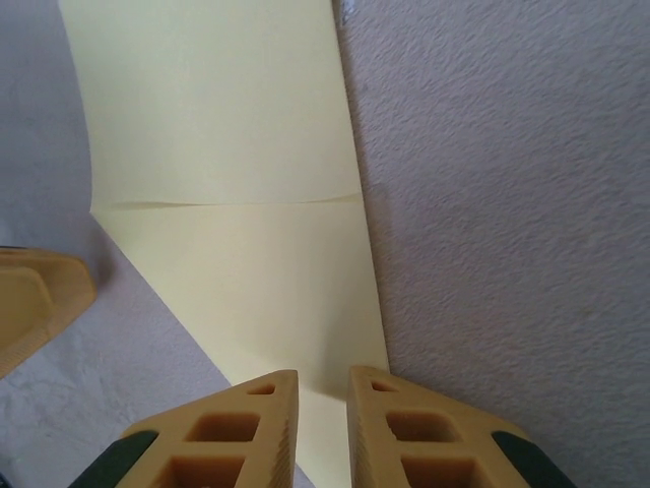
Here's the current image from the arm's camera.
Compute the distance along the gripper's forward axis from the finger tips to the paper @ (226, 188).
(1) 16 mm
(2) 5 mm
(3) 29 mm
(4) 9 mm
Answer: (3) 29 mm
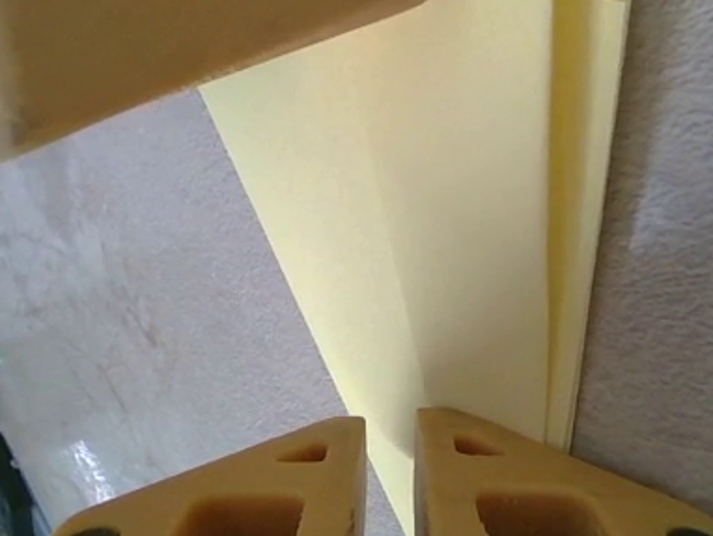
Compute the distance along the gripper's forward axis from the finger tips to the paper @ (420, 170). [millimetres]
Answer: 6 mm
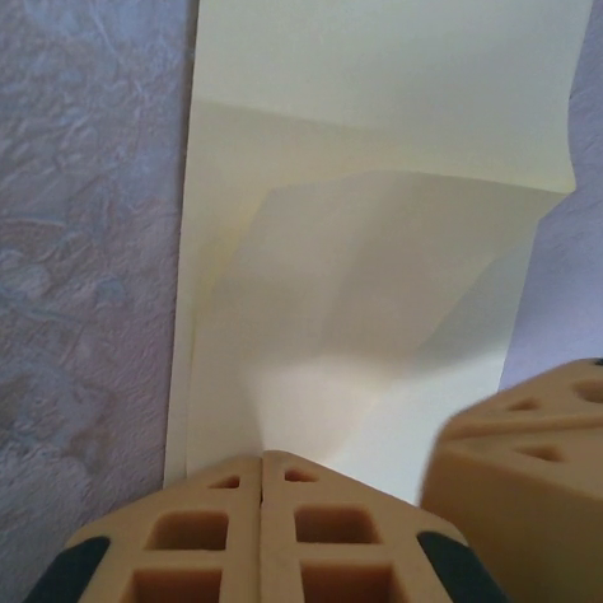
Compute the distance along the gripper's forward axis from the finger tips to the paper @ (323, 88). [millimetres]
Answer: 16 mm
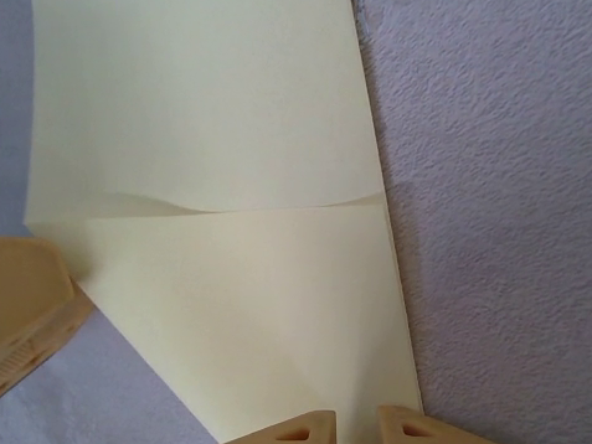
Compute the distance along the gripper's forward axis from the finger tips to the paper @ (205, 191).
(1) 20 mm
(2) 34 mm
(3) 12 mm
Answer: (2) 34 mm
